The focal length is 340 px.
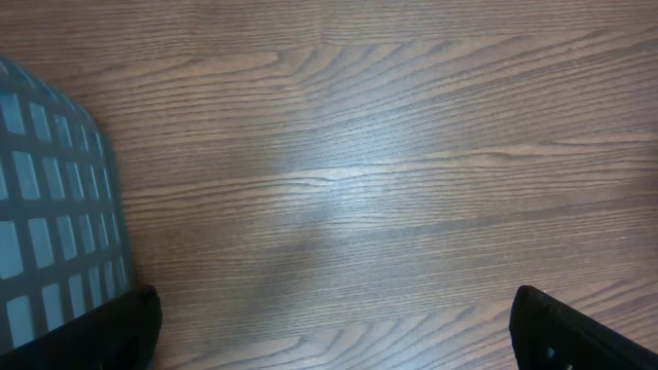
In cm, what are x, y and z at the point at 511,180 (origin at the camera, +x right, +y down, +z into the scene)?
(19.5, -0.6, 35.7)

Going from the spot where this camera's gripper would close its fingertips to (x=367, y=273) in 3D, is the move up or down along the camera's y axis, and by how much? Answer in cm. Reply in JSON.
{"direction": "down", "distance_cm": 5.5}

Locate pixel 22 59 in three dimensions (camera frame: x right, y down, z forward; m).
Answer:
(-0.286, -0.118, 0.307)

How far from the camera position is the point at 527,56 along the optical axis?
0.363 metres

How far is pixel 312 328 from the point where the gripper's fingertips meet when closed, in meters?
0.259

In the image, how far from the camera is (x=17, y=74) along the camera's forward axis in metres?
0.191

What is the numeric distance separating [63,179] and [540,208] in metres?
0.427

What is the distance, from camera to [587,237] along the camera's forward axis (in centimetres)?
36.6

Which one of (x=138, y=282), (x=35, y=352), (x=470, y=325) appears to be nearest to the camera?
(x=35, y=352)

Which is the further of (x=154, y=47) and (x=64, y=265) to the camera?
(x=154, y=47)

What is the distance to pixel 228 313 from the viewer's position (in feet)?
1.057

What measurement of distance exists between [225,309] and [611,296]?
416mm

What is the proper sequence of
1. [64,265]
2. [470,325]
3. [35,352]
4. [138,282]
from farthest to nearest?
[470,325] > [138,282] > [64,265] > [35,352]

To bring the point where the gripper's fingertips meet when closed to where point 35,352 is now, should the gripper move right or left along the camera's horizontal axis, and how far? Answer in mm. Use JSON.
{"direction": "left", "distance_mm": 54}

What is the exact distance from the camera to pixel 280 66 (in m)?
0.333

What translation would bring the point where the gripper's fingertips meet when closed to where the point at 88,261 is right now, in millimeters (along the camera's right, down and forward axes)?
(-162, 17, 128)

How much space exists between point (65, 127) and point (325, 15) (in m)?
0.249

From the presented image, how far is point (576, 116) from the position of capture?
1.206 ft

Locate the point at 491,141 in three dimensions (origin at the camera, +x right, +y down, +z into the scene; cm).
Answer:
(17.3, -4.8, 35.6)

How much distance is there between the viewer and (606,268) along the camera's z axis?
36.8cm

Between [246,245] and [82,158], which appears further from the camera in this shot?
[246,245]

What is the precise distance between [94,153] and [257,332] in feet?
0.708

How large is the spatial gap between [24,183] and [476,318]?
1.271 ft

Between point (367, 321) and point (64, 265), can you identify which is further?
point (367, 321)

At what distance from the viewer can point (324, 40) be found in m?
0.339

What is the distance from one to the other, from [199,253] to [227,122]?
129 mm

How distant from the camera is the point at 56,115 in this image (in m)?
0.219
